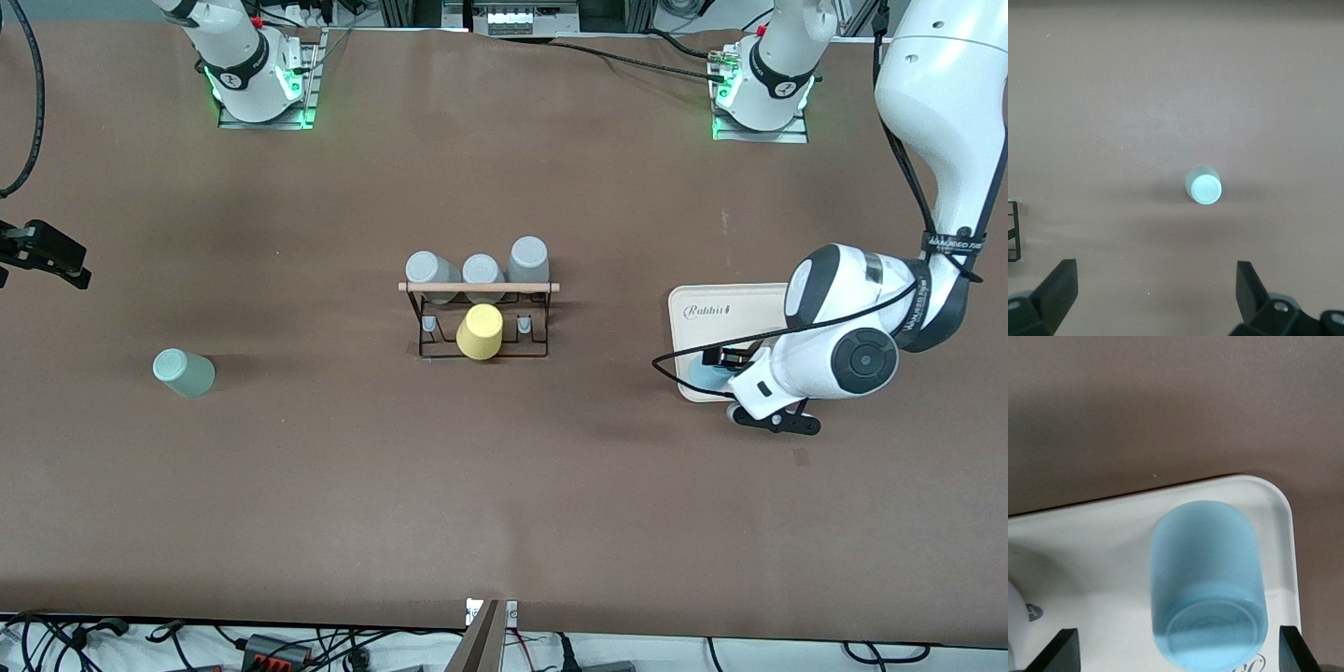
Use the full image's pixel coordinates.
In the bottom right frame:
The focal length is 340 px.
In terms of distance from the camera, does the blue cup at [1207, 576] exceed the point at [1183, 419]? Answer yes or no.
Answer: no
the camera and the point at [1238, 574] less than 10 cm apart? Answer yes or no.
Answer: no
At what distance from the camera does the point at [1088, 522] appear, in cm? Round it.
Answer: about 23 cm
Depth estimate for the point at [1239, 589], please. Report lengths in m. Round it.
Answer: about 0.16 m
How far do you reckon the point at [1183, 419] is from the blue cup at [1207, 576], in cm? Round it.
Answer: about 10 cm
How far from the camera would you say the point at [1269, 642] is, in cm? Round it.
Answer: about 27 cm
